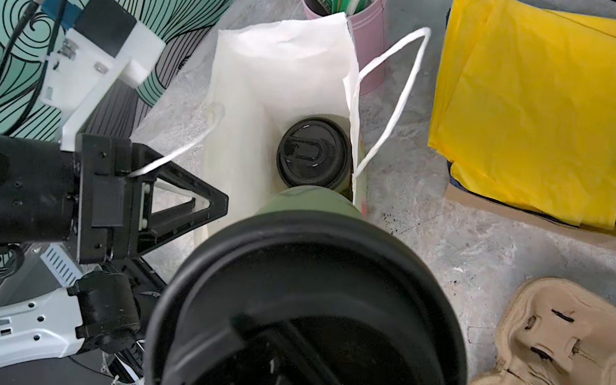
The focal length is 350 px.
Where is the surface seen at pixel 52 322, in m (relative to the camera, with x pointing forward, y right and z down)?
(0.365, -0.274, 0.131)

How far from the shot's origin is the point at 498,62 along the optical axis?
1.421ft

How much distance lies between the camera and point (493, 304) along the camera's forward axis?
432 millimetres

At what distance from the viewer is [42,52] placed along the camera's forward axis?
0.53 meters

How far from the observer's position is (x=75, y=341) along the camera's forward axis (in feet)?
1.22

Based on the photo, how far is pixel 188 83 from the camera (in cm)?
65.2

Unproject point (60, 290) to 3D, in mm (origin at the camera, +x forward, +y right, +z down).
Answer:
(389, -282, 105)

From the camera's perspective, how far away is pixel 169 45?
0.68 metres

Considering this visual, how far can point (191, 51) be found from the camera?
0.73 m

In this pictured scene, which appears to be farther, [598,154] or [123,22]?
[598,154]

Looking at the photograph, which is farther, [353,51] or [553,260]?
[553,260]

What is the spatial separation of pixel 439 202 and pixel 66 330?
475 millimetres

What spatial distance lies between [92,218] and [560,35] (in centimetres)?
51.4

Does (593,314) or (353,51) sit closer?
(353,51)

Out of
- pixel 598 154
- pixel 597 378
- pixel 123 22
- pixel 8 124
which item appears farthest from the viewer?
pixel 8 124

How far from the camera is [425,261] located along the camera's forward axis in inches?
18.32

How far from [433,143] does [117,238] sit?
1.106 feet

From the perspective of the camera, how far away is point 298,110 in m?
0.41

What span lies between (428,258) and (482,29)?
27.5cm

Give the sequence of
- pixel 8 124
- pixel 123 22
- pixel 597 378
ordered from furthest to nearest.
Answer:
pixel 8 124
pixel 597 378
pixel 123 22

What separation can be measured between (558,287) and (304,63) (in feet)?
1.09

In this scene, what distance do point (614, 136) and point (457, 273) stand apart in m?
0.23

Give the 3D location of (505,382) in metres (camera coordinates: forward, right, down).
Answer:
(0.361, 0.207, 0.187)
